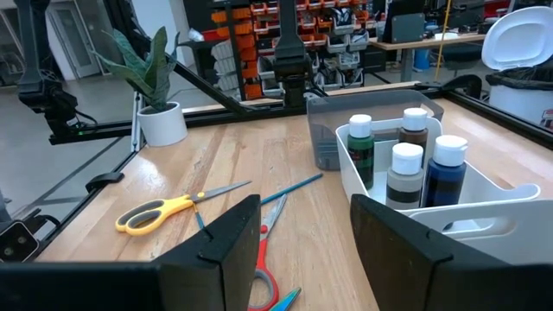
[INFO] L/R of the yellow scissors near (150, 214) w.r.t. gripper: left
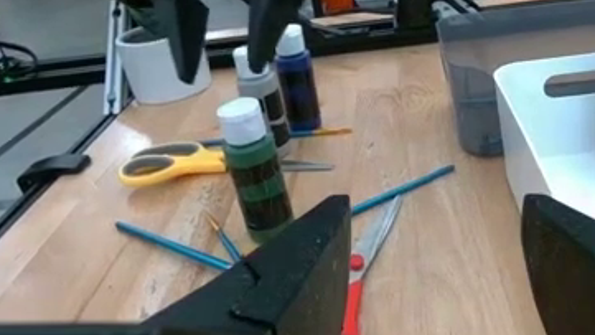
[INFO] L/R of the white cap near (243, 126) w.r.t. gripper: left
